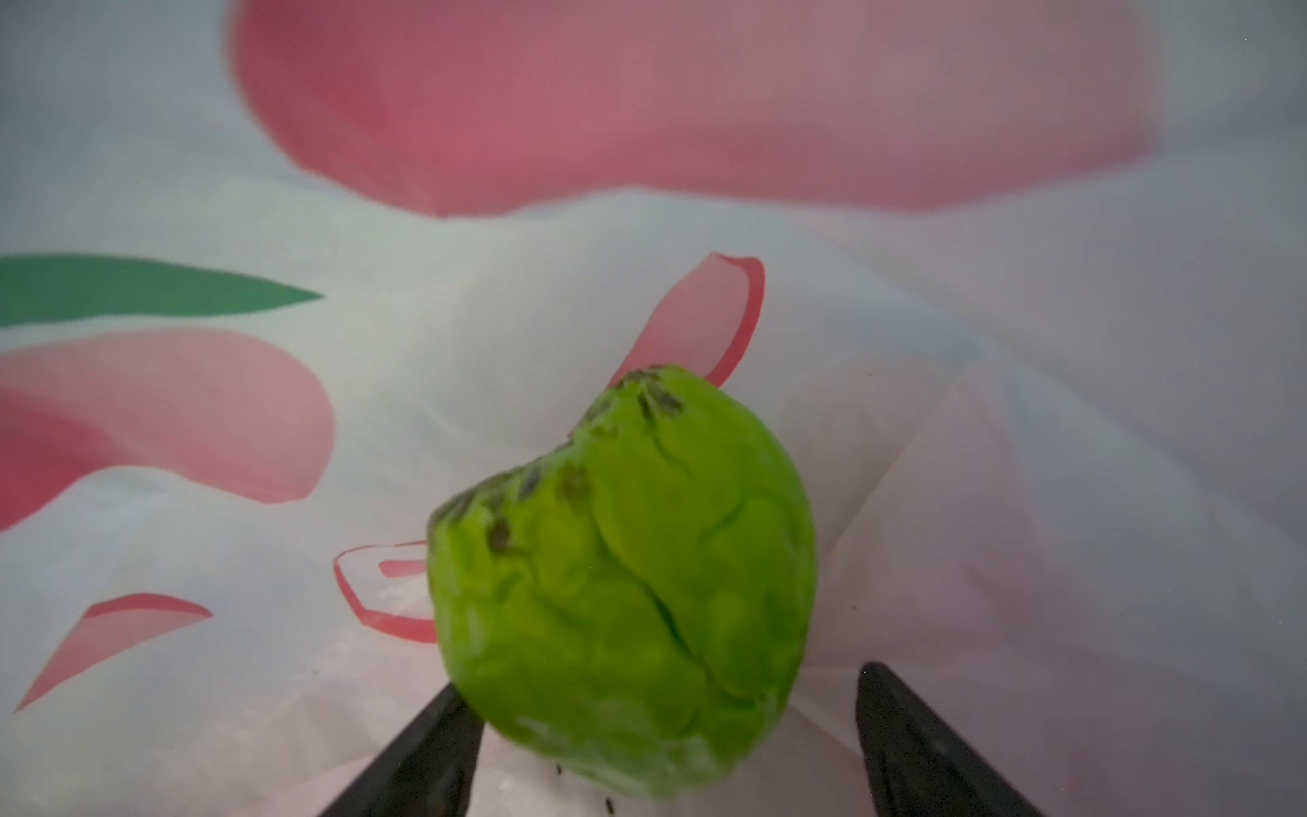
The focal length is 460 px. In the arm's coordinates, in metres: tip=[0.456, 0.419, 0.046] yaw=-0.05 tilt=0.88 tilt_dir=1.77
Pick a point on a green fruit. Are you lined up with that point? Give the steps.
Green fruit: pixel (565, 600)
Where the gripper would land if it went straight down: (658, 680)
Gap right in the picture ≈ -0.005 m
Gap up in the picture ≈ 0.014 m
Picture right, in the arm's axes = (cos(yaw), sin(yaw)) = (cos(-0.05), sin(-0.05)) = (0.999, -0.050)
Picture up, in the arm's axes = (-sin(yaw), cos(yaw)) = (0.050, 0.999)
Move = gap right × picture right + gap up × picture up = -0.005 × (0.999, -0.050) + 0.014 × (0.050, 0.999) = (-0.004, 0.014) m
New position = tip + move = (0.456, 0.419) + (-0.004, 0.014) = (0.452, 0.433) m
Length of the move = √((-0.004)² + 0.014²) = 0.015 m
Lined up (within 0.02 m)? 0.015 < 0.02, so yes
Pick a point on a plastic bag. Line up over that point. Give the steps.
Plastic bag: pixel (315, 325)
Where the gripper would land if it went straight down: (658, 680)
Gap right in the picture ≈ -0.176 m
Gap up in the picture ≈ 0.126 m
Picture right, in the arm's axes = (cos(yaw), sin(yaw)) = (cos(-0.05), sin(-0.05)) = (0.999, -0.050)
Picture up, in the arm's axes = (-sin(yaw), cos(yaw)) = (0.050, 0.999)
Move = gap right × picture right + gap up × picture up = -0.176 × (0.999, -0.050) + 0.126 × (0.050, 0.999) = (-0.170, 0.135) m
New position = tip + move = (0.456, 0.419) + (-0.170, 0.135) = (0.286, 0.554) m
Length of the move = √((-0.170)² + 0.135²) = 0.217 m
Lined up before moving (within 0.02 m)? 0.217 ≥ 0.02, so no
